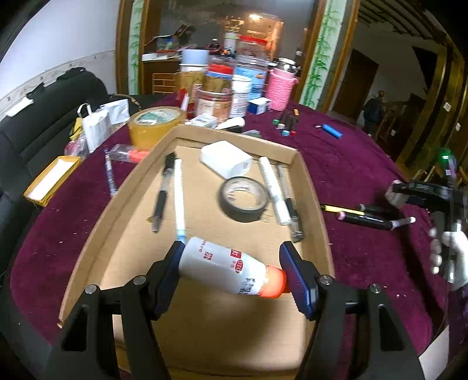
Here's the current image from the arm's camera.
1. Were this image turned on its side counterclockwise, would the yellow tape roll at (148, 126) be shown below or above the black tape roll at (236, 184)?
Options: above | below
below
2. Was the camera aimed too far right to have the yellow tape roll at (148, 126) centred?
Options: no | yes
yes
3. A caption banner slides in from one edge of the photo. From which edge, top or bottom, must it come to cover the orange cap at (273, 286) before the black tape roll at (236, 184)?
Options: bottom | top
bottom
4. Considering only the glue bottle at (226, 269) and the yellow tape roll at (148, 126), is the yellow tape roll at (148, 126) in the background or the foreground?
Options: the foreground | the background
the background
